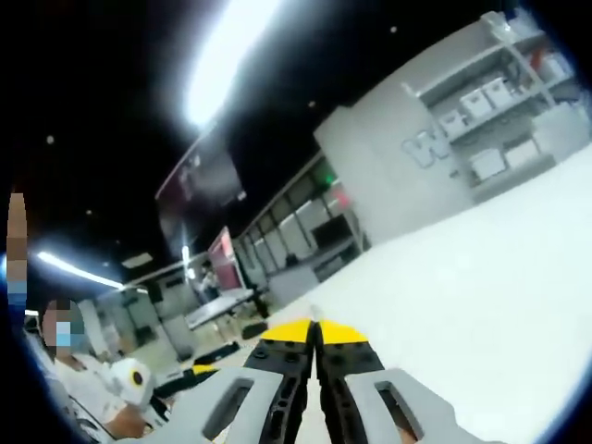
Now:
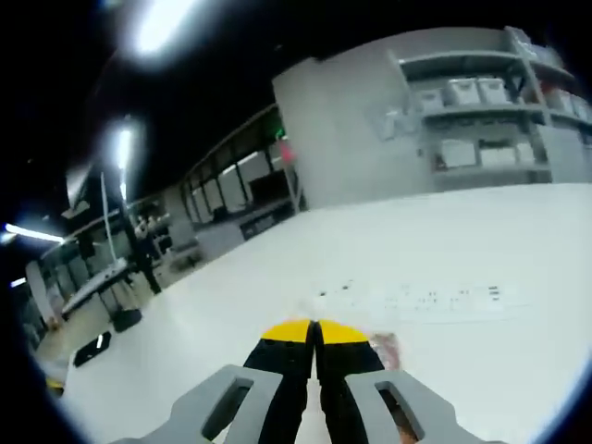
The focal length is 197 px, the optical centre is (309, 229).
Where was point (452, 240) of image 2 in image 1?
[471, 238]
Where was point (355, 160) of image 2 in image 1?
[404, 193]
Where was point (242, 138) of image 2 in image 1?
[297, 189]
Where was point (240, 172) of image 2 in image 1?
[300, 220]
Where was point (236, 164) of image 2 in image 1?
[294, 213]
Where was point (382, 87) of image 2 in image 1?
[409, 119]
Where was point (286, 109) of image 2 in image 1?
[333, 157]
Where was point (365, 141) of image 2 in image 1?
[409, 174]
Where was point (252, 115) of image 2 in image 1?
[301, 167]
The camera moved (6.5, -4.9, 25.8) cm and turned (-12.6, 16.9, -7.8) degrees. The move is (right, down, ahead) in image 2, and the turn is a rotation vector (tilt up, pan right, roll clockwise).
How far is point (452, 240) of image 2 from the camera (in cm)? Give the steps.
Same point in image 1: (471, 238)
Lens distortion: too large to triangulate
Estimated depth ~ 29.0 cm
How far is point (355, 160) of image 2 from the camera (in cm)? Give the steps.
Same point in image 1: (404, 193)
Lens distortion: too large to triangulate
Estimated depth ~ 232.5 cm
